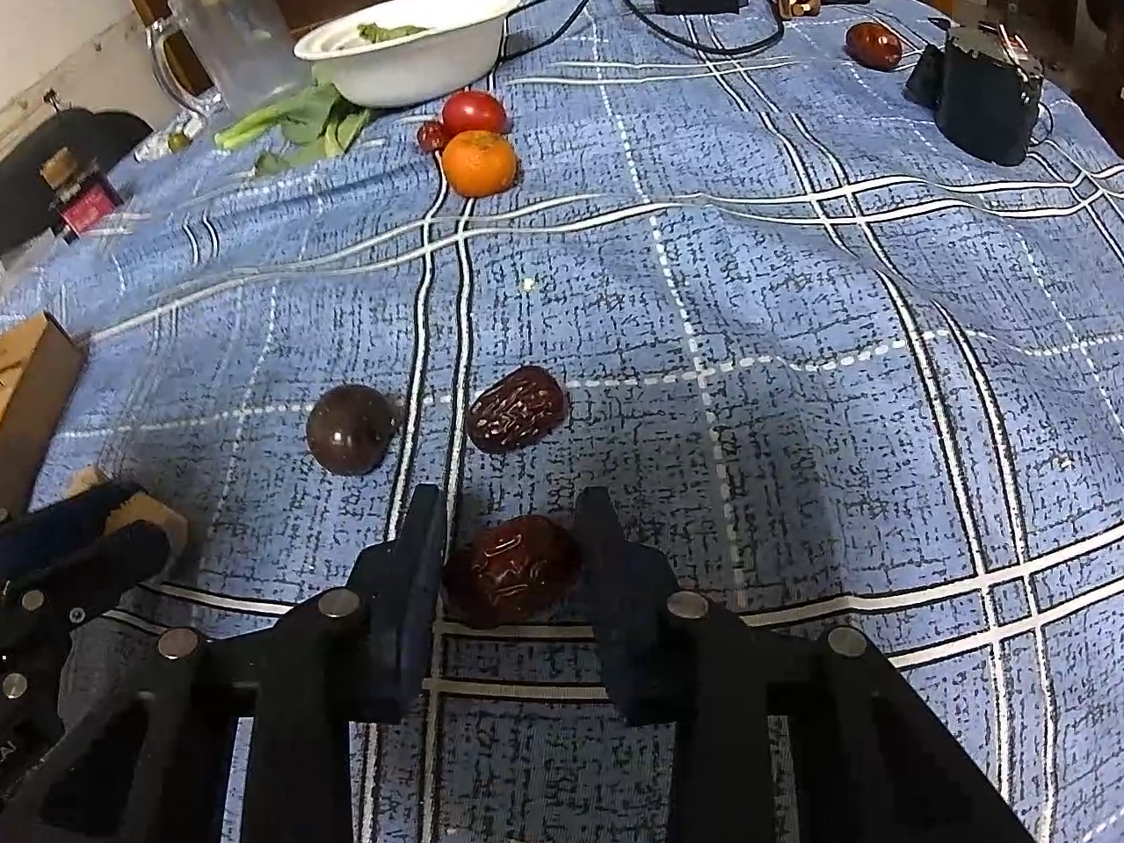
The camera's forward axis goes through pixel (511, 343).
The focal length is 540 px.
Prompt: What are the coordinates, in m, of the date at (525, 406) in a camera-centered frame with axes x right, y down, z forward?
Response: (0.005, 0.012, 0.139)

